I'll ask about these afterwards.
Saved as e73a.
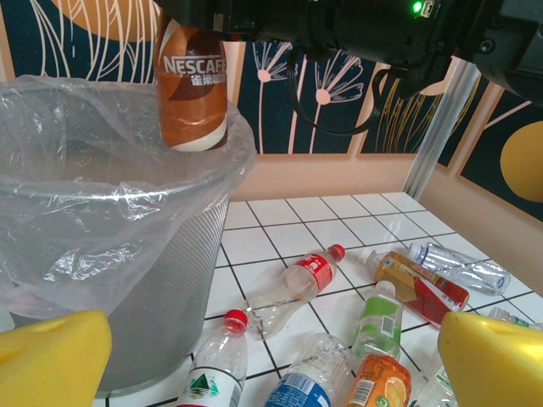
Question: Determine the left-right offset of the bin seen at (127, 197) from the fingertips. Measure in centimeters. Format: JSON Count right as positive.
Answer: {"right_cm": -9.3}

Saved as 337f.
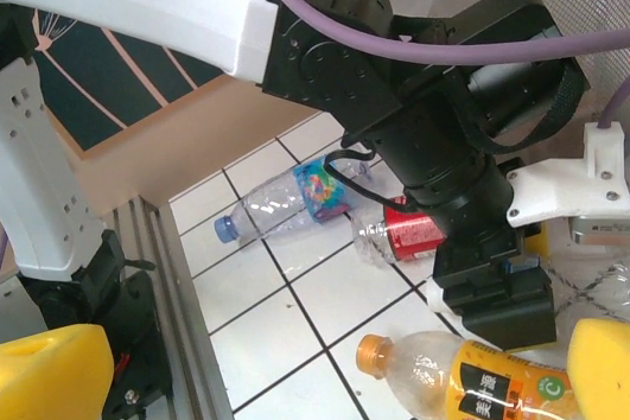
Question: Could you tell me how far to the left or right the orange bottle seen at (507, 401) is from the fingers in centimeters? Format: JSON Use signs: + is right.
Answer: {"right_cm": 10.7}

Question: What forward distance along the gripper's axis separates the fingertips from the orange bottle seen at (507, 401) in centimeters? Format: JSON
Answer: {"estimate_cm": 12.5}

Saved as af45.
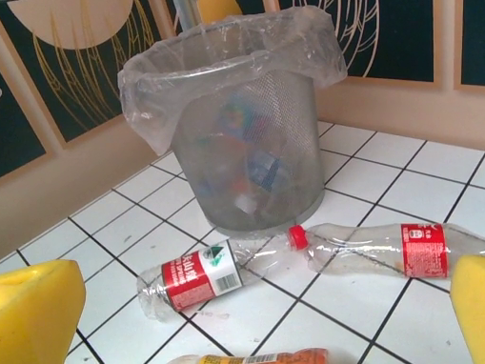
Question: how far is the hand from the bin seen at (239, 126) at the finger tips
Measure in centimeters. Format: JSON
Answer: {"estimate_cm": 37.9}

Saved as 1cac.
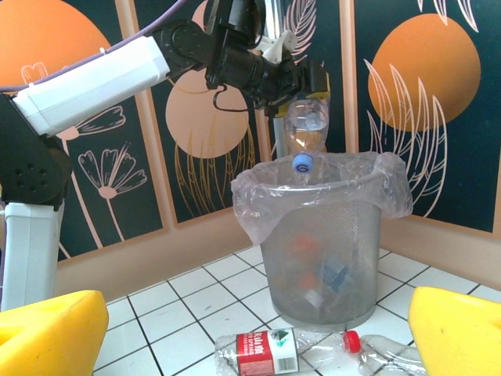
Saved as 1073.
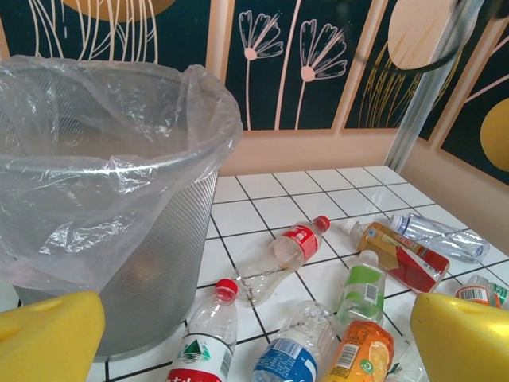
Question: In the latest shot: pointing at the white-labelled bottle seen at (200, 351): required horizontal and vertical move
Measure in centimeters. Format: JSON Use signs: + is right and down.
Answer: {"right_cm": -5.9, "down_cm": 22.7}

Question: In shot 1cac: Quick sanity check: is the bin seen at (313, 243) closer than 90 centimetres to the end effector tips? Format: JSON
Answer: {"estimate": true}

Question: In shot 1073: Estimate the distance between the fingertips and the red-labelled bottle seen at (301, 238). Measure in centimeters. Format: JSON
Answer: {"estimate_cm": 43.2}

